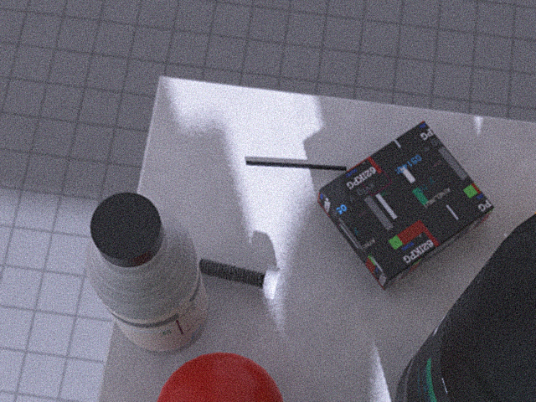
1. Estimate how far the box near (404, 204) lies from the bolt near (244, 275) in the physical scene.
10.1 centimeters.
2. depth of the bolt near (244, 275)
55.9 centimeters.
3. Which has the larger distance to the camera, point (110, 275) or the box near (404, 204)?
The box near (404, 204).
